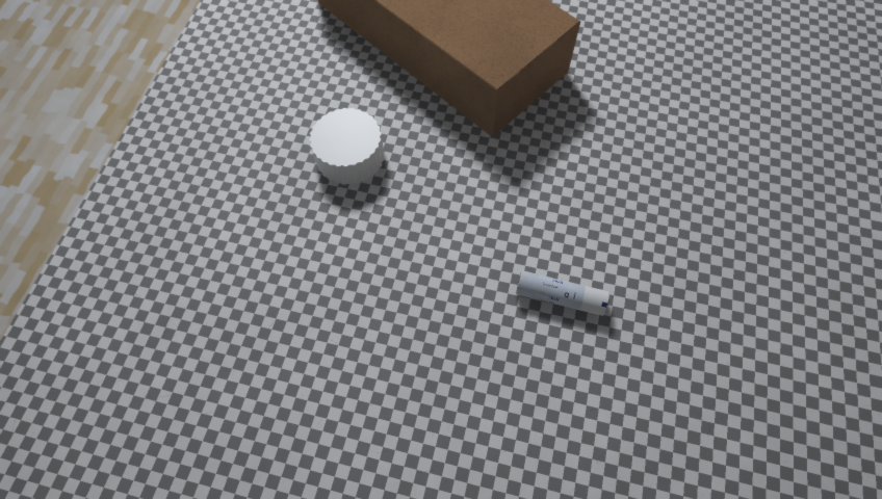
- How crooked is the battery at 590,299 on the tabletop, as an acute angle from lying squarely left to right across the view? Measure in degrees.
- 16°
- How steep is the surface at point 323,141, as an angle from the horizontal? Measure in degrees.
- 0°
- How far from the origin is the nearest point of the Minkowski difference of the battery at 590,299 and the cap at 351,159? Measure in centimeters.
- 14.8 cm
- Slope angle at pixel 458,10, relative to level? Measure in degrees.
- 0°
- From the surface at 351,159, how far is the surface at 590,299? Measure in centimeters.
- 21.2 cm
